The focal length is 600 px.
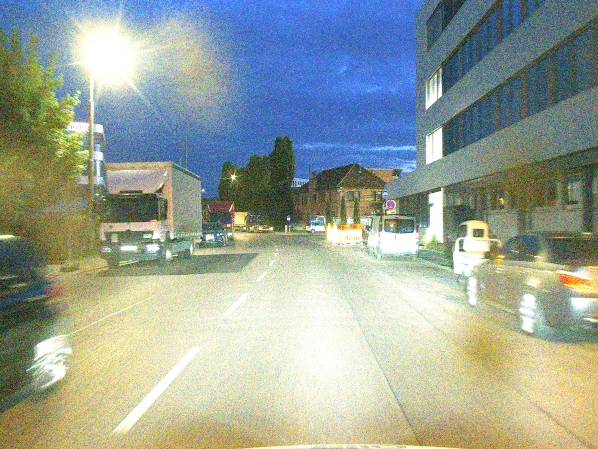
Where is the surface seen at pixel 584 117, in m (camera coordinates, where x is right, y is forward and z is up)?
(8.30, 17.19, 2.96)

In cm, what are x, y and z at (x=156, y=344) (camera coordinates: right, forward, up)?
(-189, 809, -151)

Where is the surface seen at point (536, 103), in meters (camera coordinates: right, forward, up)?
(8.42, 20.97, 4.06)

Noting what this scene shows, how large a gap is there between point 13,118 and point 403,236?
16752 mm

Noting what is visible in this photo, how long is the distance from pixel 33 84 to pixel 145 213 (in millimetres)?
7099

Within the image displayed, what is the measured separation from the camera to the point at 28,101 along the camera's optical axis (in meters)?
24.7

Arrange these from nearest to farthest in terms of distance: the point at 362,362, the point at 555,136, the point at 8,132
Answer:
1. the point at 362,362
2. the point at 555,136
3. the point at 8,132

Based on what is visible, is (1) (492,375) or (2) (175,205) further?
(2) (175,205)

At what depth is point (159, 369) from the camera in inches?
259

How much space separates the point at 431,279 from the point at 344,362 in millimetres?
11661

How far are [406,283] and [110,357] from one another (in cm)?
1089

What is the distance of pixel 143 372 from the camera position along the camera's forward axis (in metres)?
6.50

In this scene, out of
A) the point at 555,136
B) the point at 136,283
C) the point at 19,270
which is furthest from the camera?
the point at 555,136

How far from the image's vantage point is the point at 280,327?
934 cm

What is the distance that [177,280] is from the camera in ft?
59.9

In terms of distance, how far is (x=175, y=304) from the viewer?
12298mm

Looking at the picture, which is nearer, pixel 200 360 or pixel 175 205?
pixel 200 360

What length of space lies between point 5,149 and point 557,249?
21.9 meters

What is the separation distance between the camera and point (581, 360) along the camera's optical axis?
6932 millimetres

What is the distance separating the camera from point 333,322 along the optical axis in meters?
9.68

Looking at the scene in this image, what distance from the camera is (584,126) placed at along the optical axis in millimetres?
17187

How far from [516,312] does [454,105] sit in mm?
24235

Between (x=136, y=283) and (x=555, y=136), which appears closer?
(x=136, y=283)
